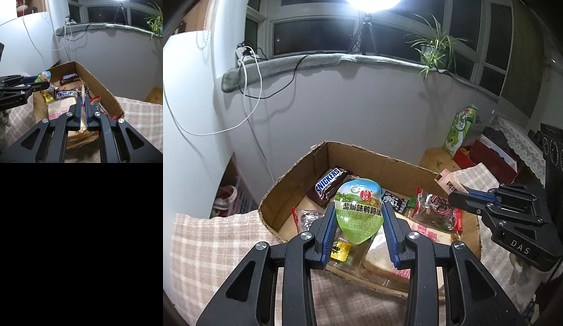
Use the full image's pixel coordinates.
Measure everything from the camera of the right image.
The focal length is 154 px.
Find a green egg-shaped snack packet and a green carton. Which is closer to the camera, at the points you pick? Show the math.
Green egg-shaped snack packet: pixel (359, 216), depth ≈ 10.6 cm
Green carton: pixel (460, 130), depth ≈ 70.2 cm
Depths: 10.6 < 70.2
Closer to the camera: green egg-shaped snack packet
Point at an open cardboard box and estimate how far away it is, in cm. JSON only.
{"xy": [363, 150], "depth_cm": 23.9}
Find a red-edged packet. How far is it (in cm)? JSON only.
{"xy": [438, 210], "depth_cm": 19.0}
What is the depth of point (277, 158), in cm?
58.4
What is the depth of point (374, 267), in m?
0.138
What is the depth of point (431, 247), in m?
0.066
